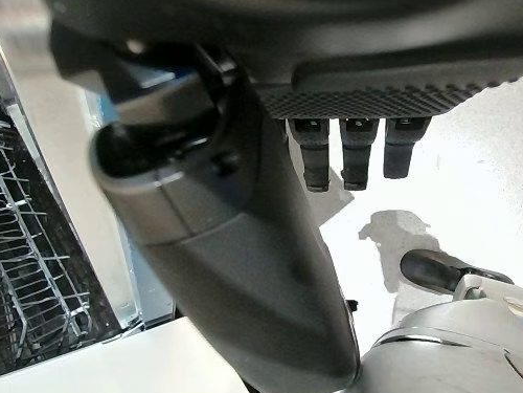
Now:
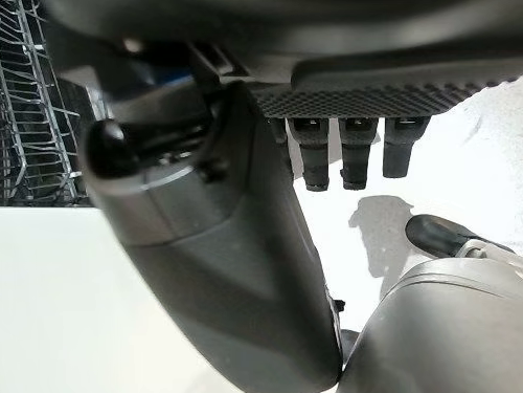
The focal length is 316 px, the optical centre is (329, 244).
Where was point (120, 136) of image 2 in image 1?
on the gripper
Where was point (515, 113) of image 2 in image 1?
[468, 144]
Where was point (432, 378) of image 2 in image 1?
out of view
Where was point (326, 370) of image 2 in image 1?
on the gripper
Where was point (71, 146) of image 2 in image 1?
[66, 287]
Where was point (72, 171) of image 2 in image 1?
[71, 311]
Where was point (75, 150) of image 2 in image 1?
[71, 290]
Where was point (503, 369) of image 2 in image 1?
out of view
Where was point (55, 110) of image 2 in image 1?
[46, 258]
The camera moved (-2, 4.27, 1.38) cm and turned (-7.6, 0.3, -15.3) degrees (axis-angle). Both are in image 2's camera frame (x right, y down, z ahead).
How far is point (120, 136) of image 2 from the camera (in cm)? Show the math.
In image 1: it moves with the camera, so can't triangulate
Depth ≈ 5.2 cm
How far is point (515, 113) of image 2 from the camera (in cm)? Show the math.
In image 1: (468, 144)
Lens distortion: small
Corrected for the turn = (468, 144) rotated by (7.6, -0.3, 15.3) degrees = (500, 139)
Parallax in y = 139 − 113 = 26 px
Pixels from centre = 139 − 244 = -105 px
Depth = (focal length × move down − pixels from centre × move ahead) / parallax = (316 × 4.27 − (-105) × 1.38) / 26 = (1349.32 − (-144.9)) / 26 = 1494.22 / 26 = 57.5 cm
